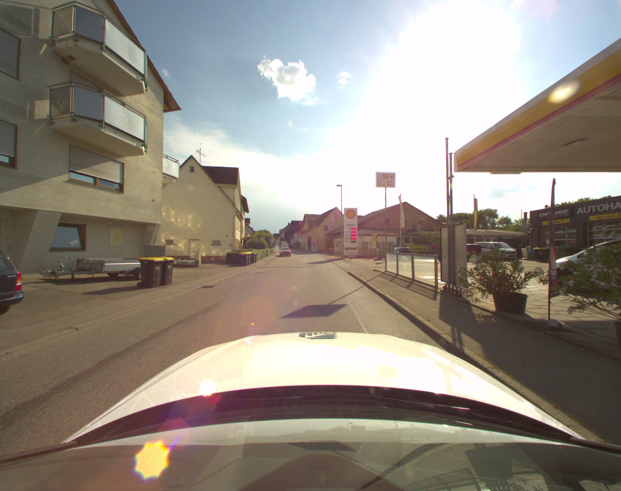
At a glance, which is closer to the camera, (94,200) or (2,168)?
(2,168)

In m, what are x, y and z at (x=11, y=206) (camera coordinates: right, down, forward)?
(-9.46, -1.16, 7.24)

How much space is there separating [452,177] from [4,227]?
14.3 meters

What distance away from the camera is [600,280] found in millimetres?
3190

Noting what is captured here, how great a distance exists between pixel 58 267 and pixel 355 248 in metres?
25.1

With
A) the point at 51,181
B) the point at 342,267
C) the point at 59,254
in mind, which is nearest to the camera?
the point at 51,181

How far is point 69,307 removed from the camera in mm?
5678

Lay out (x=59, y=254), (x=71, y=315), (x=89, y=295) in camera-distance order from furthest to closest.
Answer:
(x=59, y=254)
(x=89, y=295)
(x=71, y=315)

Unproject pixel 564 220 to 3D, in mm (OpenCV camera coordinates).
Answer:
(22618, -2143, 21046)

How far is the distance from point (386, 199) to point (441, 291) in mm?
6785

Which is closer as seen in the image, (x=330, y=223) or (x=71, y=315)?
(x=71, y=315)

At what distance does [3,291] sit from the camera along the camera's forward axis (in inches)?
177

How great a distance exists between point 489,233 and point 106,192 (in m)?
56.1

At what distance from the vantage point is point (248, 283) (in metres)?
9.87

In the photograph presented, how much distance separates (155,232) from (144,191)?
2123 mm

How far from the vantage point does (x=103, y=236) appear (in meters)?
10.7

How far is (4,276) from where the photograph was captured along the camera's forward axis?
4.56m

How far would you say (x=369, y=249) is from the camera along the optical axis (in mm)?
29824

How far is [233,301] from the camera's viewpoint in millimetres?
6649

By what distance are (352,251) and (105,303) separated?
2514cm

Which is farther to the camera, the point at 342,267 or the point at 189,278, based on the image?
the point at 342,267

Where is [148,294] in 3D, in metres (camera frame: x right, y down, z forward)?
(-5.34, 1.60, 7.48)

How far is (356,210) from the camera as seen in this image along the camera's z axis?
95.6 ft
